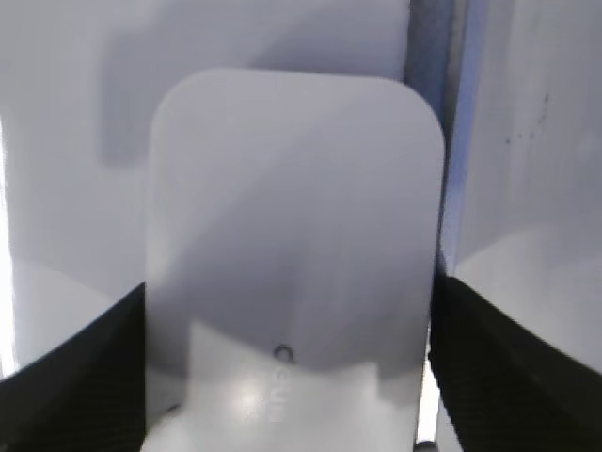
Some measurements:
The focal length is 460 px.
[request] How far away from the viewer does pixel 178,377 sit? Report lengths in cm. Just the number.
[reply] 10.2
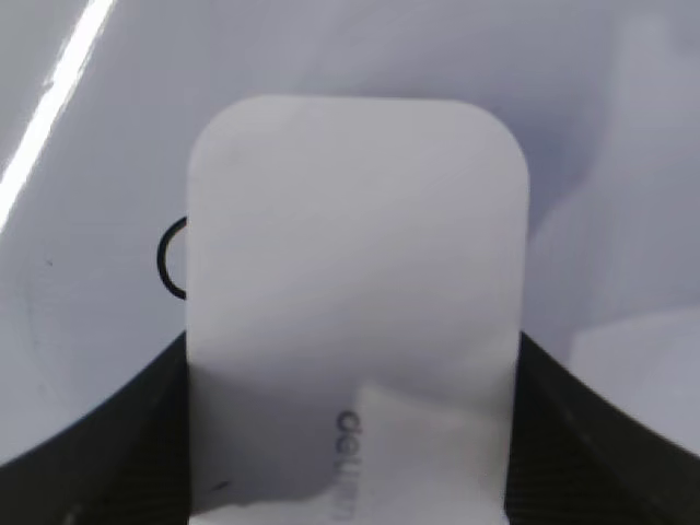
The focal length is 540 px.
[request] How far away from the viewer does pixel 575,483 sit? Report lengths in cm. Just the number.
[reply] 7.6
